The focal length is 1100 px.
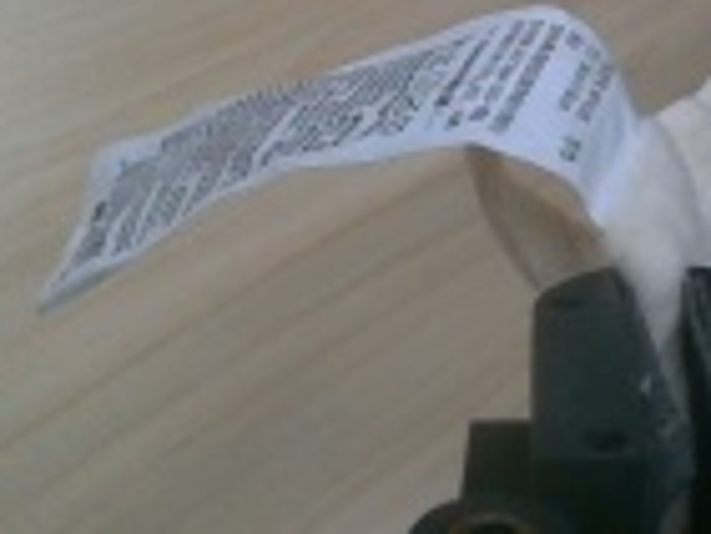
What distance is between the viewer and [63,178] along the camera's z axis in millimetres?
259

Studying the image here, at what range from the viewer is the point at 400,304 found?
24.7 centimetres

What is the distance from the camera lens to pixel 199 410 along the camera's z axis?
222 millimetres

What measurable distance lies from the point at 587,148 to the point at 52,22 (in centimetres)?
22.5

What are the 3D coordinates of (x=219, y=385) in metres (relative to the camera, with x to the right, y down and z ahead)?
(-0.026, 0.024, 0.226)

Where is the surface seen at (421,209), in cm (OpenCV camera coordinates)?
(1.7, -1.4, 26.9)

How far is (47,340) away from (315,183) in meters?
0.074

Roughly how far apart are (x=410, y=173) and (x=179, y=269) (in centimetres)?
6.5

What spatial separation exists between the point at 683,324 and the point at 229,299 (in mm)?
153

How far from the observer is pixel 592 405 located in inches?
3.18

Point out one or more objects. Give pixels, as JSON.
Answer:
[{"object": "label", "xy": [340, 128]}]

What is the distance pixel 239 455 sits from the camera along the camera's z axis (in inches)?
8.49

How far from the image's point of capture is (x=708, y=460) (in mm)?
84

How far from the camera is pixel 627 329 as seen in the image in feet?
0.297

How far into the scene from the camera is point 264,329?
237 millimetres
